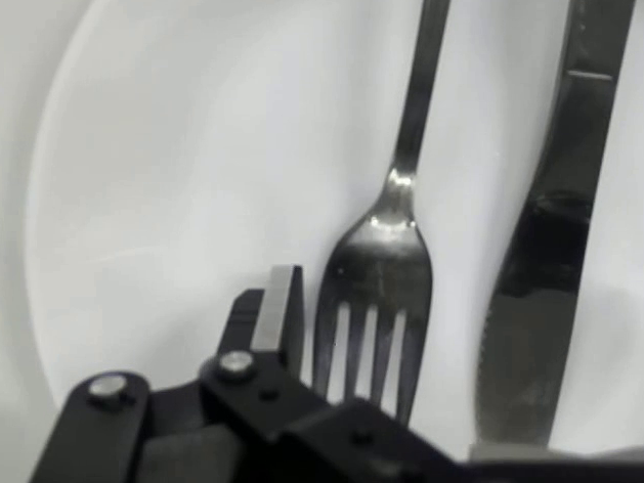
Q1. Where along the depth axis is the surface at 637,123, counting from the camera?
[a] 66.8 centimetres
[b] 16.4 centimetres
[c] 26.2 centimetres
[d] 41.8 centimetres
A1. [b] 16.4 centimetres

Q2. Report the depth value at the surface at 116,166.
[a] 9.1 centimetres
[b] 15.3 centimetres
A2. [b] 15.3 centimetres

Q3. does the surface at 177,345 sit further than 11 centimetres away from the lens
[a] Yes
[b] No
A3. [a] Yes

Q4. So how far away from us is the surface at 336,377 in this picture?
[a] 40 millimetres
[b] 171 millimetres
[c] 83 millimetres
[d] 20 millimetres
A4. [b] 171 millimetres

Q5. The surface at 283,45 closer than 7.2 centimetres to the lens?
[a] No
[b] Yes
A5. [a] No

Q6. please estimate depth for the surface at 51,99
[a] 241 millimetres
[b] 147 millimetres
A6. [b] 147 millimetres

